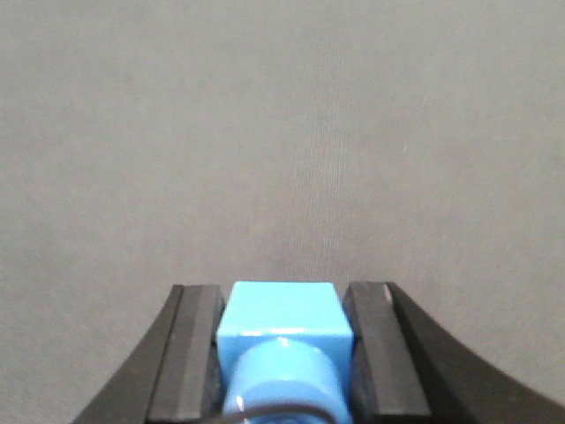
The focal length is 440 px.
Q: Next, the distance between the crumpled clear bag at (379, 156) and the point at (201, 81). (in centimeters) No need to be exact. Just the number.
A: no crumpled clear bag visible
